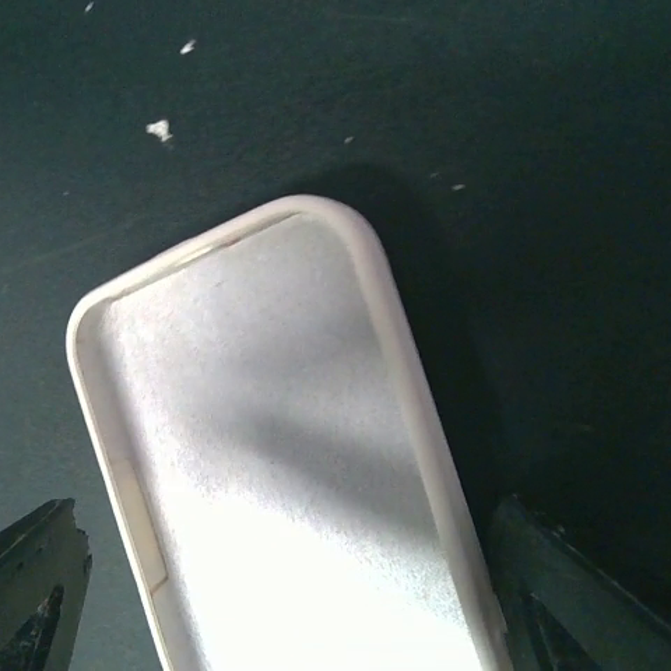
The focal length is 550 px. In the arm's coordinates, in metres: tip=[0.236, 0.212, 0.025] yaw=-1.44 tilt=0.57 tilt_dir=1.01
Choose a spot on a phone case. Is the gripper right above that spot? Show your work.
Phone case: at (280, 463)
Going straight down, the gripper lands at: (324, 496)
Gap right in the image ≈ -0.010 m
Gap up in the image ≈ 0.005 m
Image right, in the arm's axes = (cos(yaw), sin(yaw)) = (cos(-1.44), sin(-1.44)) = (0.130, -0.991)
Image up, in the arm's axes = (-sin(yaw), cos(yaw)) = (0.991, 0.130)
Move = gap right × image right + gap up × image up = -0.010 × (0.130, -0.991) + 0.005 × (0.991, 0.130) = (0.004, 0.011) m
Target = tip + move = (0.236, 0.212) + (0.004, 0.011) = (0.240, 0.223) m
Distance to move = √(0.004² + 0.011²) = 0.012 m
Lined up (within 0.02 m)? 0.012 < 0.02, so yes
